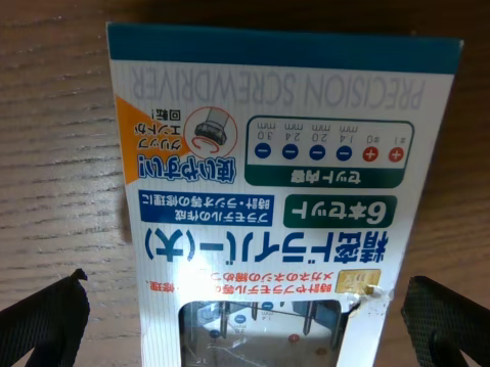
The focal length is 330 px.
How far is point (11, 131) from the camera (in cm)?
10.1
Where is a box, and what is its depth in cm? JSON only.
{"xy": [278, 122], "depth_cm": 7.3}
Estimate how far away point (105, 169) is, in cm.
10.5
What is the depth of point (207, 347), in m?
0.118
